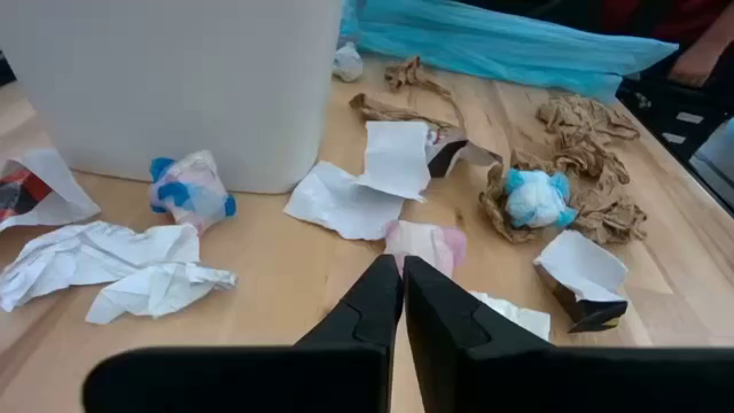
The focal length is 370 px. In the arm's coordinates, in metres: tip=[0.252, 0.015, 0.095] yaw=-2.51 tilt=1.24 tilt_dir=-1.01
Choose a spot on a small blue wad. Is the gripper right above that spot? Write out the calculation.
Small blue wad: pixel (536, 197)
Where the gripper would land: below the image
Gap right in the image ≈ 0.132 m
Gap up in the image ≈ 0.153 m
Image right, in the arm's axes = (cos(yaw), sin(yaw)) = (cos(-2.51), sin(-2.51)) = (-0.807, -0.590)
Image up, in the arm's axes = (-sin(yaw), cos(yaw)) = (0.590, -0.807)
Move = gap right × image right + gap up × image up = 0.132 × (-0.807, -0.590) + 0.153 × (0.590, -0.807) = (-0.016, -0.201) m
New position = tip + move = (0.252, 0.015) + (-0.016, -0.201) = (0.236, -0.186) m
Length of the move = √((-0.016)² + (-0.201)²) = 0.202 m
Lined up (within 0.02 m)? 0.202 ≥ 0.02, so no
